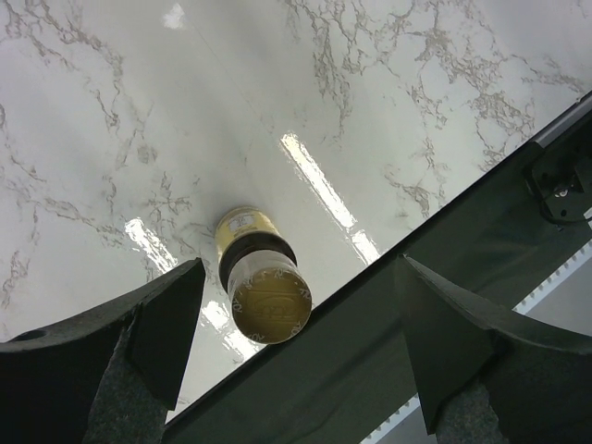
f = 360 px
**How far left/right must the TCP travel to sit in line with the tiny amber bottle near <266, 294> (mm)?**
10 left

